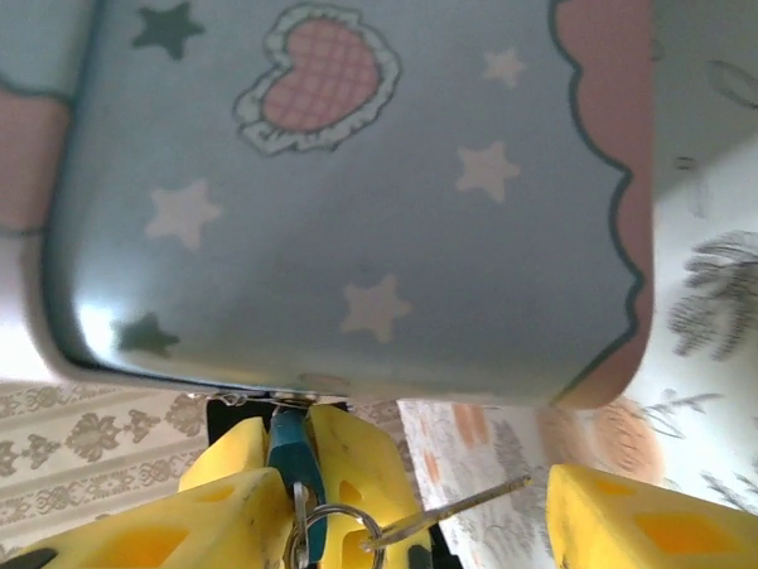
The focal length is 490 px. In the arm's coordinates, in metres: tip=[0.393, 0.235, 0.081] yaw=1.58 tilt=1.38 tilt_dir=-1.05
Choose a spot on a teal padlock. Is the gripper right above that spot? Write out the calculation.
Teal padlock: at (289, 444)
Where the gripper would land: (413, 490)
Error right in the image ≈ -0.014 m
Error up in the image ≈ 0.002 m
Image right, in the arm's axes = (cos(yaw), sin(yaw)) = (cos(1.58), sin(1.58)) = (-0.009, 1.000)
Image up, in the arm's axes = (-sin(yaw), cos(yaw)) = (-1.000, -0.009)
Move = error right * image right + error up * image up = -0.014 * (-0.009, 1.000) + 0.002 * (-1.000, -0.009) = (-0.002, -0.014) m
Goal = tip + move = (0.393, 0.235) + (-0.002, -0.014) = (0.391, 0.221) m
Length of the move = sqrt((-0.002)^2 + (-0.014)^2) = 0.014 m
Lined up (within 0.02 m)? 0.014 < 0.02, so yes
